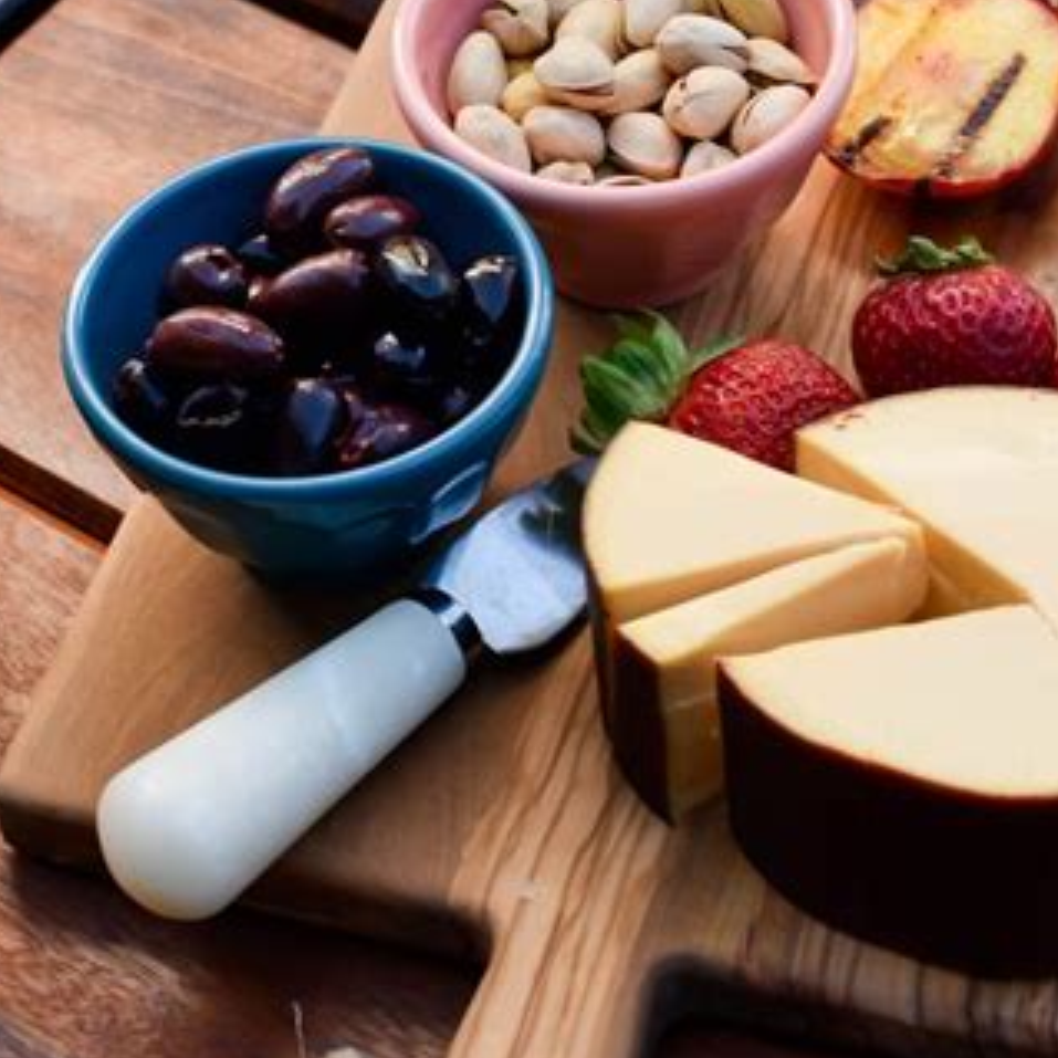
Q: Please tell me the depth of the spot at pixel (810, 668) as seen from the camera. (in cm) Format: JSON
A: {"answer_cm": 69.7}
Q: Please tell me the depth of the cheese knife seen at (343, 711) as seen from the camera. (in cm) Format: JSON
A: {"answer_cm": 72.6}
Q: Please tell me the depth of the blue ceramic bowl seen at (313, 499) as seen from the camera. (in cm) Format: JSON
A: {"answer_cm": 72.0}
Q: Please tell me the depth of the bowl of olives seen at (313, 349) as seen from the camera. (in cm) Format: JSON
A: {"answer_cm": 73.5}
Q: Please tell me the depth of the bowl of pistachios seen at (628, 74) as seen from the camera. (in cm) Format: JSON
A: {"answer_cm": 81.5}
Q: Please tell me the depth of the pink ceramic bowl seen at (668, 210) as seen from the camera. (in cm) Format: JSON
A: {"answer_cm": 79.2}
